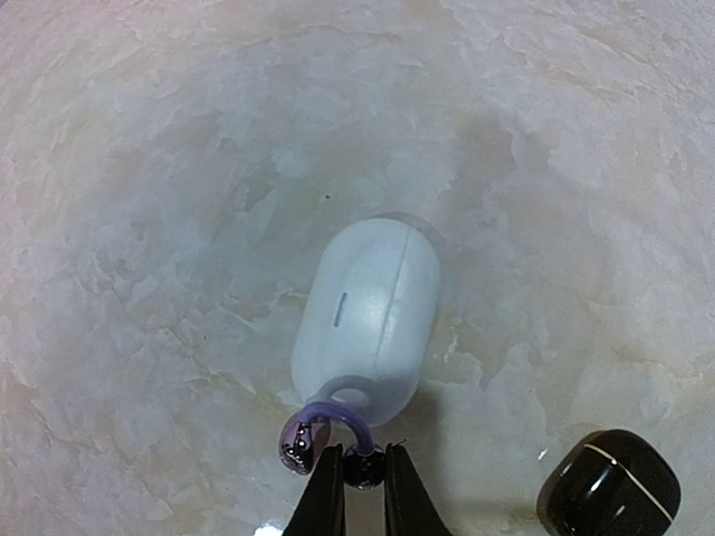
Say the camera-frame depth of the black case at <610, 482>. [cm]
Approximately 8.9 cm.
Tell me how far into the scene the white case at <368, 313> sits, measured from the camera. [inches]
Approximately 4.2 in.
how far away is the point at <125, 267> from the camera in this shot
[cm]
Approximately 14.2 cm.
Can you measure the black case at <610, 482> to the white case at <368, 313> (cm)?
Approximately 9.7 cm.
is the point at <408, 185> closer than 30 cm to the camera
Yes.
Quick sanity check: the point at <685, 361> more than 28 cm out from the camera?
No.
